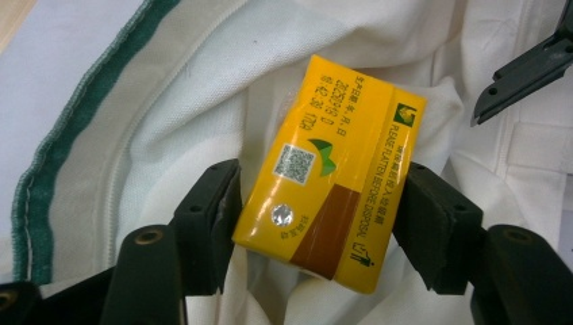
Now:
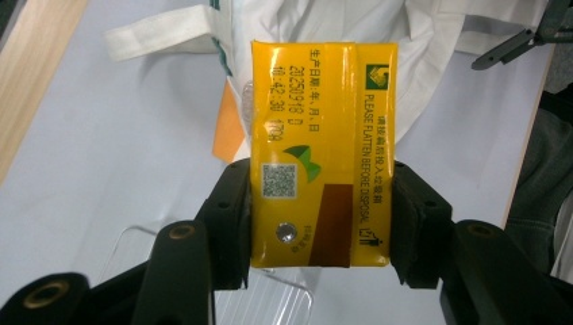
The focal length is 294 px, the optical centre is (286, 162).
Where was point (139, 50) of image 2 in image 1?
out of view
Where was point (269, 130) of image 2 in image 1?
moved
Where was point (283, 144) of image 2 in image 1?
moved
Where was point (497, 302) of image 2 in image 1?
on the gripper
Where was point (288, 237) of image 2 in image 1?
moved
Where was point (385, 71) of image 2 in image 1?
moved
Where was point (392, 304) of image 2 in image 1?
out of view
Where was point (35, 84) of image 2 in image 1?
out of view
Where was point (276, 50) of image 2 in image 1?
moved
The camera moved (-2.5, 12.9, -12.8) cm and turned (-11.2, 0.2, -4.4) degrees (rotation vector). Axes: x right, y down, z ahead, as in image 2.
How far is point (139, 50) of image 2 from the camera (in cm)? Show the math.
In image 1: out of view, so can't triangulate
Depth ~ 22.5 cm
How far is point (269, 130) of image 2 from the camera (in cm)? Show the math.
In image 1: it moved, so can't triangulate
Depth ~ 8.4 cm
